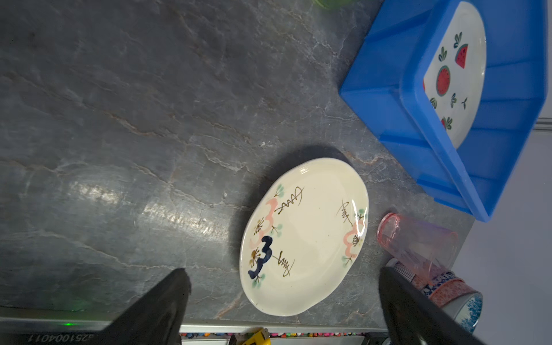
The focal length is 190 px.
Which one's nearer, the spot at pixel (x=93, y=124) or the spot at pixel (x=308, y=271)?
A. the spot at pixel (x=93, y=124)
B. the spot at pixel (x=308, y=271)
A
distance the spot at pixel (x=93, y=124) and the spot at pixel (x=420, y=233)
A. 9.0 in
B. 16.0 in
B
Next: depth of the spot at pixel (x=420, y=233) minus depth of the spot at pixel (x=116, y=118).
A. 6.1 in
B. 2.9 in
A
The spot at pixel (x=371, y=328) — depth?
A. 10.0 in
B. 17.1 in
B
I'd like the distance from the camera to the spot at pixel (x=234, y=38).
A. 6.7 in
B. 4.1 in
A
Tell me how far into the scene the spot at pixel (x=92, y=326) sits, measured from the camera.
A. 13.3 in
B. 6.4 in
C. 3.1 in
B
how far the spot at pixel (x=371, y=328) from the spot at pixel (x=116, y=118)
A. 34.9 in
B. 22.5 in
B
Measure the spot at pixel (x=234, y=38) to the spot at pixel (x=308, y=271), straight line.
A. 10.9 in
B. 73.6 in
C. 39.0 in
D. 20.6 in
A
